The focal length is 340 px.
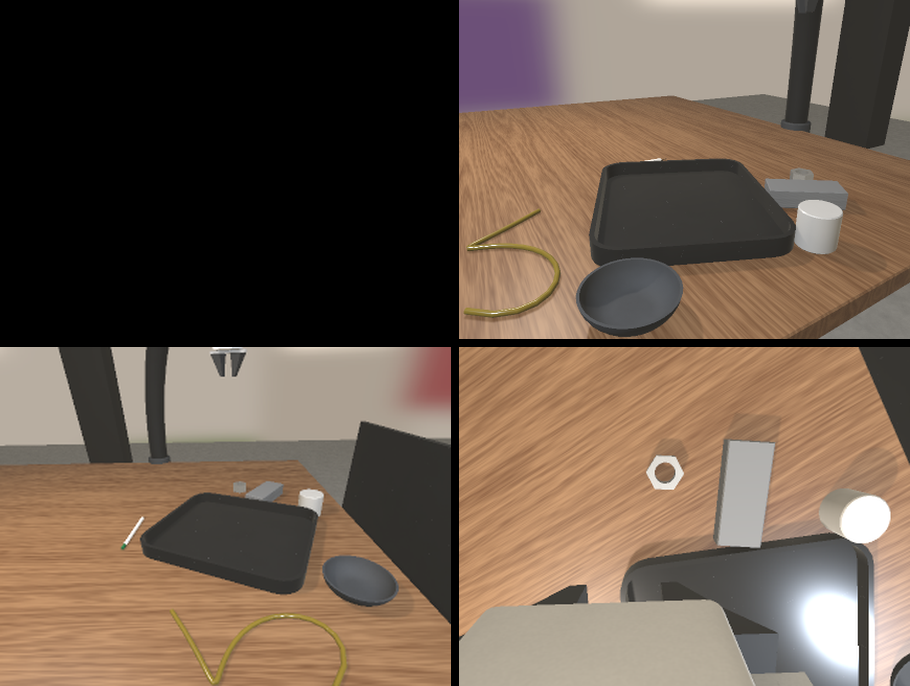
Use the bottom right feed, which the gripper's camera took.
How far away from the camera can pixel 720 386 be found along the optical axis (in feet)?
1.330

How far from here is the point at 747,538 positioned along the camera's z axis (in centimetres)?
41.6

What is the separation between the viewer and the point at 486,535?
0.418 metres

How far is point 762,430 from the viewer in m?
0.421

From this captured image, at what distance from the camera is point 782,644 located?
48.3 cm

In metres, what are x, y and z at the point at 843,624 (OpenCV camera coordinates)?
(0.213, 0.146, 0.484)

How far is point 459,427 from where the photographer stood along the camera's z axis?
388 mm

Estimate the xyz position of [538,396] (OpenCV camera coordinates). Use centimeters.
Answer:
(-17.1, -13.9, 38.9)

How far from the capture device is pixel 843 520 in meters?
0.398

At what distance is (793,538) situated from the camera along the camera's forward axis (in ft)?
1.485

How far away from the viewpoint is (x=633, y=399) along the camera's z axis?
1.311 ft

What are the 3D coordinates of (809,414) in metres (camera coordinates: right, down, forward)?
(0.145, -0.118, 0.422)
